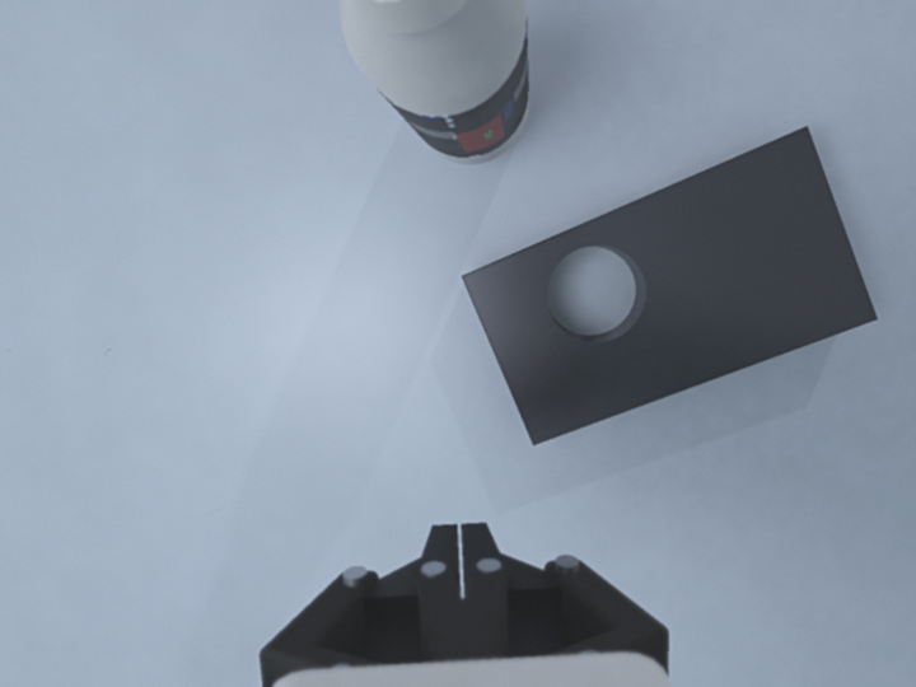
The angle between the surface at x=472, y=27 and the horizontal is 71°.
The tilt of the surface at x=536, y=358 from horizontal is 0°.
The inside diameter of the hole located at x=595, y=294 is 3.3cm.
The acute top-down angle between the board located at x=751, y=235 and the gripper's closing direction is 21°.
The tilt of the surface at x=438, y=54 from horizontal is 71°.
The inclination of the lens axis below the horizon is 79°.
